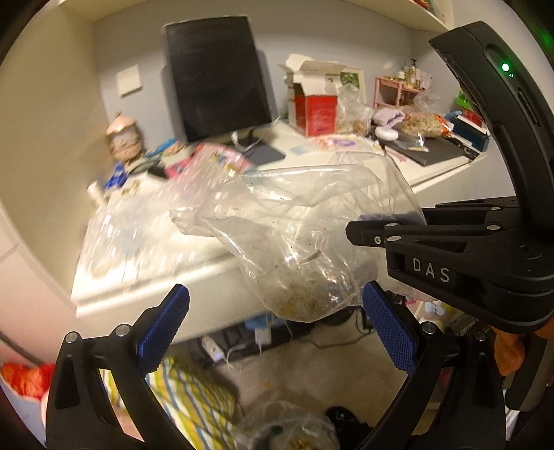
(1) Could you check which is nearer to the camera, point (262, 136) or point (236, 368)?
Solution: Point (262, 136).
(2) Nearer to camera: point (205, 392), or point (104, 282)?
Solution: Point (104, 282).
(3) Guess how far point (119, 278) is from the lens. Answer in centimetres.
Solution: 25 centimetres.
